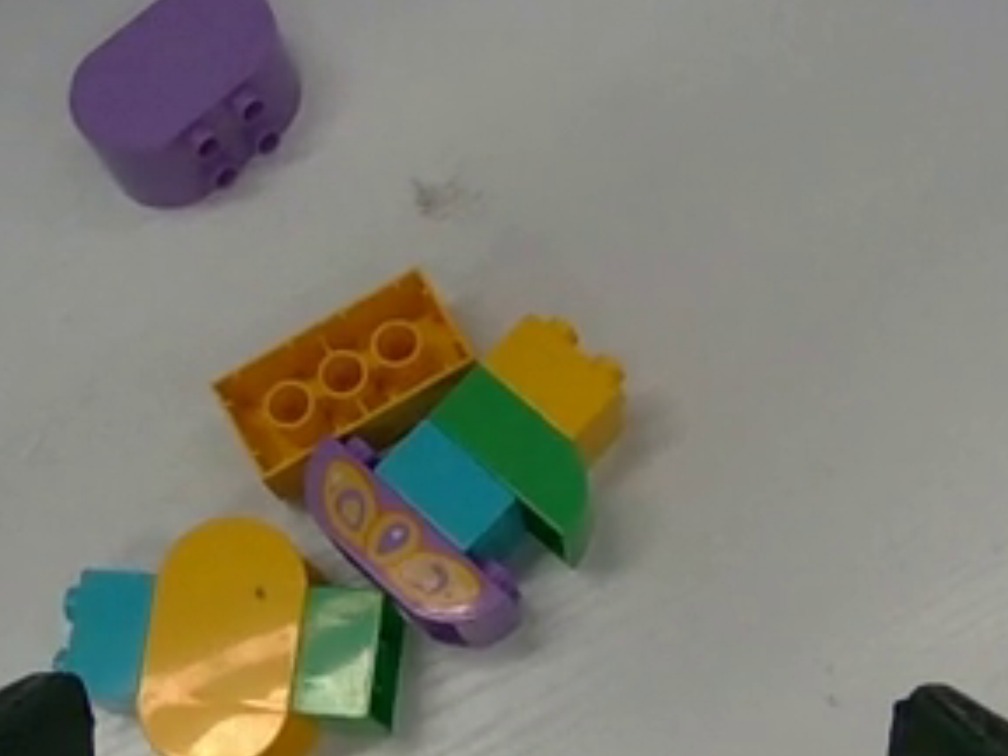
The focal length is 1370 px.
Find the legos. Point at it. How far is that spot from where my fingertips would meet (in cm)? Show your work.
Where the fingertips would meet: pixel (477, 709), depth ~ 14.9 cm
Legos: pixel (386, 519), depth ~ 33.5 cm
Ahead = object depth - fingertip depth = 33.5 - 14.9 = 18.6 cm
Right of the fingertips ~ -2.9 cm
Down from the fingertips ~ -2.5 cm
Straight-line distance = sqrt(ahead**2 + right**2 + down**2) = sqrt(18.6**2 + (-2.9)**2 + (-2.5)**2) = 19.0 cm
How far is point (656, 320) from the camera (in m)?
0.376
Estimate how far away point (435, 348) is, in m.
0.367
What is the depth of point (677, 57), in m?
0.397
